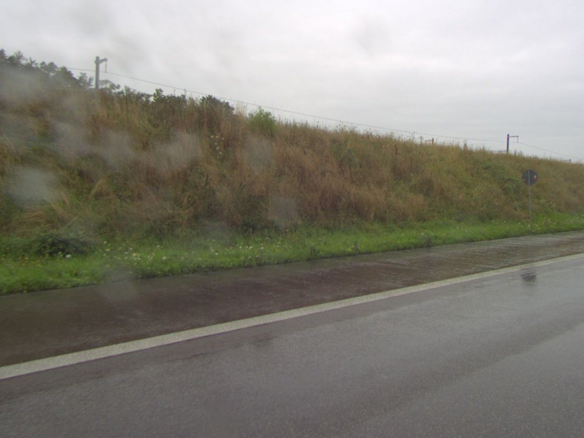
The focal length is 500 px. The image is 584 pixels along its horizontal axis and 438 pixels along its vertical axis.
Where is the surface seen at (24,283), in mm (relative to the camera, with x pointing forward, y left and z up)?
(7711, 4149, -969)

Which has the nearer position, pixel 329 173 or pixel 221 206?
pixel 221 206

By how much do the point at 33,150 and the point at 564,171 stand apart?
37.7 m

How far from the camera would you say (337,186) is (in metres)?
17.6

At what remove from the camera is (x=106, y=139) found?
14.7 meters

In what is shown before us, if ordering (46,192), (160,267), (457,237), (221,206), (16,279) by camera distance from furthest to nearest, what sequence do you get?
(457,237) → (221,206) → (46,192) → (160,267) → (16,279)

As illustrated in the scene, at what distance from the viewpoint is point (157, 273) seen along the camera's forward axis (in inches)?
359

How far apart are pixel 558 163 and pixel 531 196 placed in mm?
12563

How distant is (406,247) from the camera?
14.0m

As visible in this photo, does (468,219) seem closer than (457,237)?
No

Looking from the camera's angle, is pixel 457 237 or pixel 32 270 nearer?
pixel 32 270

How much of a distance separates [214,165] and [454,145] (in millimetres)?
20196

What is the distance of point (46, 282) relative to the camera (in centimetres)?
791

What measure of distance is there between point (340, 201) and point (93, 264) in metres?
10.2

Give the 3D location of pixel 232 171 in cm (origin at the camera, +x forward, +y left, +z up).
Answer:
(1589, 190, 146)

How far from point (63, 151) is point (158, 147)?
8.54 feet

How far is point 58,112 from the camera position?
1522 centimetres

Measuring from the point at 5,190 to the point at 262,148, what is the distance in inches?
367

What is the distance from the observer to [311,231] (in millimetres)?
15386

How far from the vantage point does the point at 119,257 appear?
32.7ft

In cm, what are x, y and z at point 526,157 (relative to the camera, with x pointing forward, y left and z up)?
(3675, -1715, 436)

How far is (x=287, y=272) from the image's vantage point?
926cm

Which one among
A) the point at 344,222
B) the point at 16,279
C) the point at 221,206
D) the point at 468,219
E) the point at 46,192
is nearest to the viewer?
the point at 16,279
